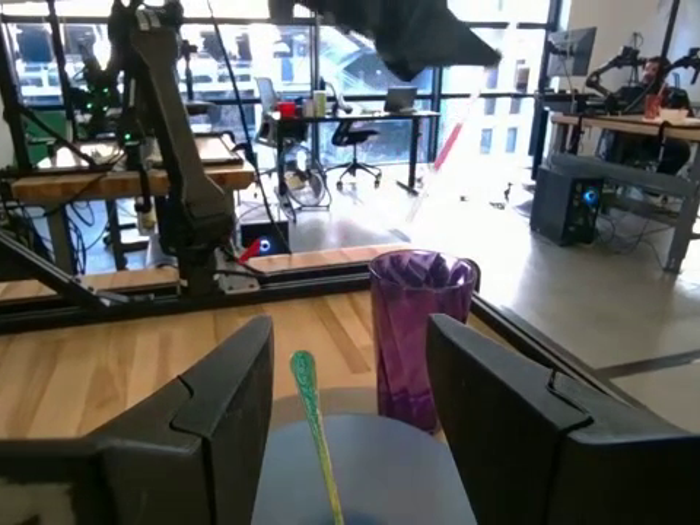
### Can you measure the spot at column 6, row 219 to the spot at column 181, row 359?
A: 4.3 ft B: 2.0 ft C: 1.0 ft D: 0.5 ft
A

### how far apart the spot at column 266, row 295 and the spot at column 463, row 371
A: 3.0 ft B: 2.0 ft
B

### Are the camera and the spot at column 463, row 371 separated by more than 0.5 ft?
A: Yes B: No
B

